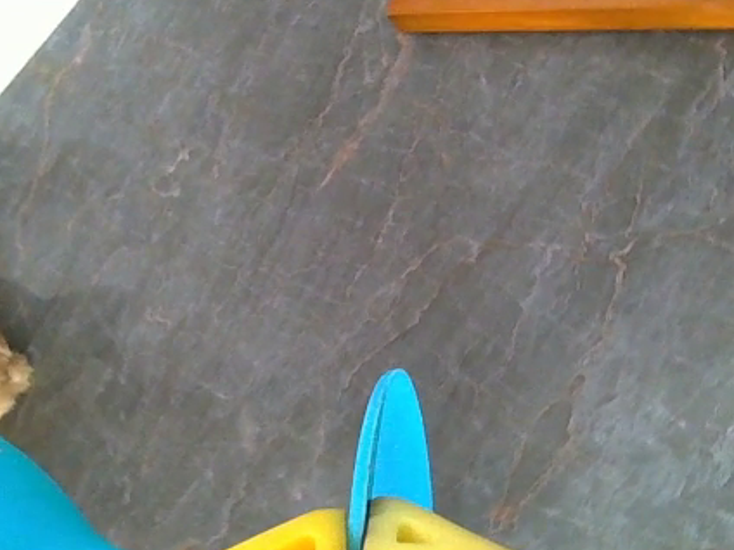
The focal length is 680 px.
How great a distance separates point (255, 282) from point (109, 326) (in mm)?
116

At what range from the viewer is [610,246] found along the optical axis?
30.6 cm

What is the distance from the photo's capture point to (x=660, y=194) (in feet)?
0.989

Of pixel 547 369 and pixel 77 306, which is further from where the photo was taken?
pixel 77 306

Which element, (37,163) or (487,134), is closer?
(487,134)

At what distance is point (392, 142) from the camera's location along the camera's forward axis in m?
0.375

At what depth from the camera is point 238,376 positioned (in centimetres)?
38.1

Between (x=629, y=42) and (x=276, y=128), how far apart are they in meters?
0.204

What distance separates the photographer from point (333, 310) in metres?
0.364

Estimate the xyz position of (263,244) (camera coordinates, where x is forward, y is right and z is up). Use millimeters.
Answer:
(397, -60, 18)

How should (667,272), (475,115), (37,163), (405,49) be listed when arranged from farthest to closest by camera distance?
(37,163)
(405,49)
(475,115)
(667,272)

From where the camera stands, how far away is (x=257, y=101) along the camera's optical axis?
432 millimetres

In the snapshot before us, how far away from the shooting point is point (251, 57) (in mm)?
444

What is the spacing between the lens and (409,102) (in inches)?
14.82

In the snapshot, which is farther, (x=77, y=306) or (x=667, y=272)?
(x=77, y=306)

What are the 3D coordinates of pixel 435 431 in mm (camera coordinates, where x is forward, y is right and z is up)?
(320, 32, -74)

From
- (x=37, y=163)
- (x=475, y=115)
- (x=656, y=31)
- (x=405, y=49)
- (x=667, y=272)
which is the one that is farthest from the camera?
(x=37, y=163)

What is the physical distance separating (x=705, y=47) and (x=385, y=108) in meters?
0.161

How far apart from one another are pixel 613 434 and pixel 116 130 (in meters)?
0.390

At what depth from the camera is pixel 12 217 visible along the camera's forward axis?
0.521 metres

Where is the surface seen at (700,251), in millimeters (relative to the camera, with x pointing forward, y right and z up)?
(287, 140, 10)

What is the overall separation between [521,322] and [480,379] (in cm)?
3.3

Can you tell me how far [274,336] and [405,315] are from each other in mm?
80
